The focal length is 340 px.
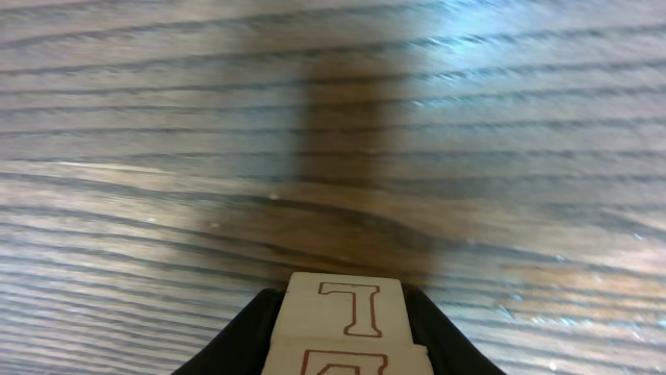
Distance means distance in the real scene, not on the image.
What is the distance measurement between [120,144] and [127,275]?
4.1 centimetres

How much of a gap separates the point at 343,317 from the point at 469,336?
0.044 metres

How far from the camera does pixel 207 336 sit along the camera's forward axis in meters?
0.107

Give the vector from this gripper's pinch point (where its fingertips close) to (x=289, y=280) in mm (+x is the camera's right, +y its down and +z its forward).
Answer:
(-12, -7, 3)

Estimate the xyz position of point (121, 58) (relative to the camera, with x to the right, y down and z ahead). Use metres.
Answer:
(-0.054, -0.033, 0.085)

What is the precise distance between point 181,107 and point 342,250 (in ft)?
0.188

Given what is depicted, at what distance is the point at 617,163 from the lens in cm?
8.3

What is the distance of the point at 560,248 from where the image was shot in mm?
90

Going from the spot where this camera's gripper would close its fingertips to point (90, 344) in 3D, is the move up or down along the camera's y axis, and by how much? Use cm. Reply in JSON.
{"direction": "down", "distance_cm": 1.8}

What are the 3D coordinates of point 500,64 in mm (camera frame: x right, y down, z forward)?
(39, -29, 79)

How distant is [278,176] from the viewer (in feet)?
0.296

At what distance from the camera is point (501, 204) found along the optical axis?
3.45 inches

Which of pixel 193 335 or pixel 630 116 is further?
pixel 193 335

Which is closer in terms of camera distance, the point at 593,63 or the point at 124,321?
the point at 593,63

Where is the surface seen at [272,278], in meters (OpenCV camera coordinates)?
(-0.018, 0.026, 0.099)

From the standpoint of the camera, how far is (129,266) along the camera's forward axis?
0.334ft

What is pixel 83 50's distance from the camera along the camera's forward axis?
3.36 inches

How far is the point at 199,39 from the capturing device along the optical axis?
0.270 ft

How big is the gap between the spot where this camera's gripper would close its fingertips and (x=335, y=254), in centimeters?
1.5

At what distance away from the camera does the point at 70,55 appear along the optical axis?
86 mm

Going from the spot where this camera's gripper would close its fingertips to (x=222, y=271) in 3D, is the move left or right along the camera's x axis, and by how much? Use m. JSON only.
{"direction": "left", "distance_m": 0.032}

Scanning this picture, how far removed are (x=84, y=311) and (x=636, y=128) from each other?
0.164m

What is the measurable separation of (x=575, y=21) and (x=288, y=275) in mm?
95

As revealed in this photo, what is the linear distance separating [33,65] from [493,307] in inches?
5.54
